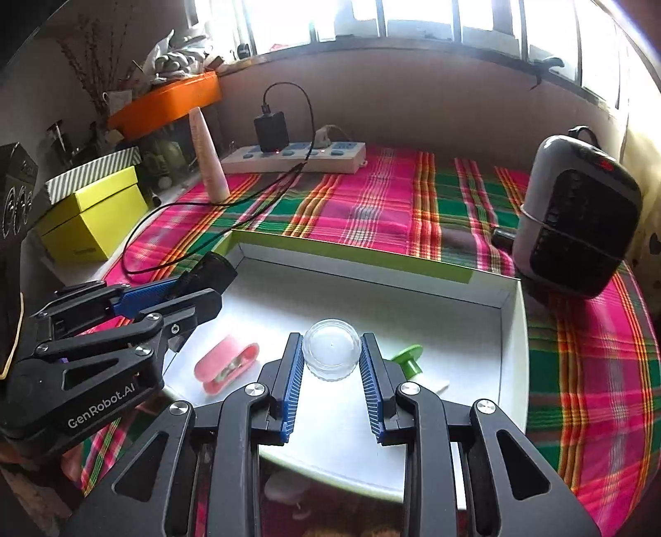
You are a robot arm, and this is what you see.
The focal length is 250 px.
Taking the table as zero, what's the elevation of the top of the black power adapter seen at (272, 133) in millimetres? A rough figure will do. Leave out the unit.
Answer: 92
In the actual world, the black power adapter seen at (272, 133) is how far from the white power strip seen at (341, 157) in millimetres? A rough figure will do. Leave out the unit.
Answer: 132
